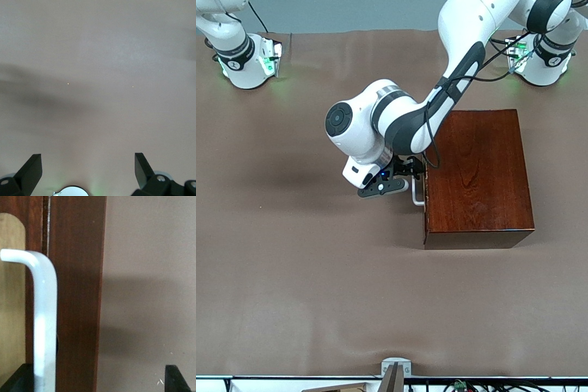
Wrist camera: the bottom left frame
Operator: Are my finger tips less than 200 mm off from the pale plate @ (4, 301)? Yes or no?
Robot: yes
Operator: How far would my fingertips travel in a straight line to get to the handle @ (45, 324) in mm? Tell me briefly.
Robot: The fingertips are 65 mm from the handle @ (45, 324).
